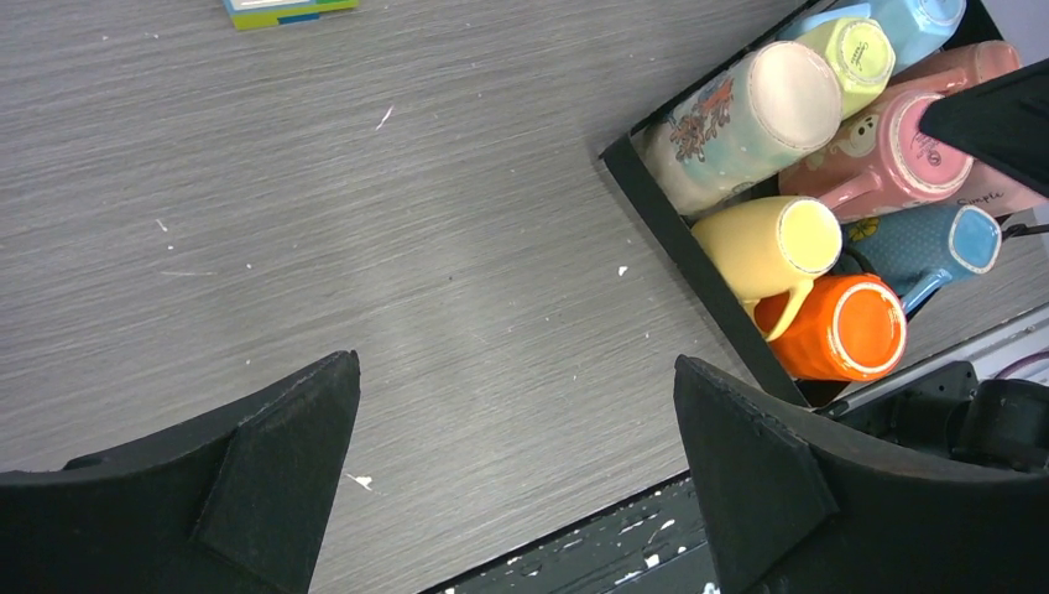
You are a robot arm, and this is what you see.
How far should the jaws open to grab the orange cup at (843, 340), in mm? 87 millimeters
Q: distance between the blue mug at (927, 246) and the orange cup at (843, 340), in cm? 10.9 centimeters
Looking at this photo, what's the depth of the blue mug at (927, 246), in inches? 16.6 inches
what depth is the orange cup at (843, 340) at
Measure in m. 0.403 meters
